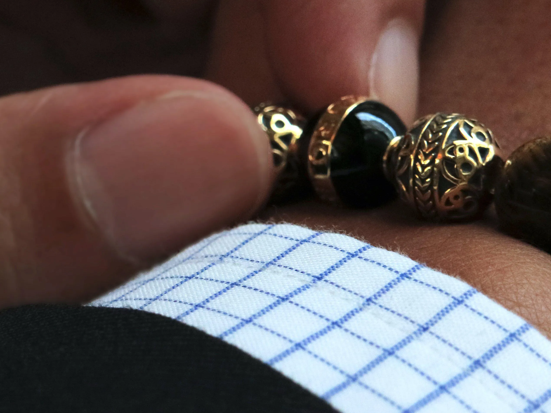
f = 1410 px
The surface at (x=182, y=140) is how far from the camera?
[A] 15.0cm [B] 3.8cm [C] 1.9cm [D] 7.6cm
[A]

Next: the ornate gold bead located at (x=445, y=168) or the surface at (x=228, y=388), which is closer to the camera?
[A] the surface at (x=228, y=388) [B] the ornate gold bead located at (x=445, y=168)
[A]

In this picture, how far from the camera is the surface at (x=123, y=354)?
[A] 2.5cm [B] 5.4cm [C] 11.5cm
[C]

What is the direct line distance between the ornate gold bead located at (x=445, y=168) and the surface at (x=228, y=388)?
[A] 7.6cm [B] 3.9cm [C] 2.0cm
[B]

